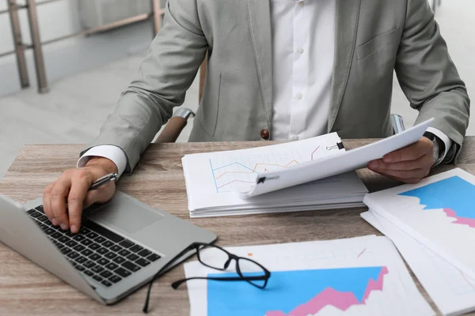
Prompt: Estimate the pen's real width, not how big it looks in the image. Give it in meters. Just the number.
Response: 0.01

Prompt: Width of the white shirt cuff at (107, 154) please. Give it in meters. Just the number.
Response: 0.07

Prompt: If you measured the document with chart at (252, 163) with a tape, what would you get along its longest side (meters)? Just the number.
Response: 0.28

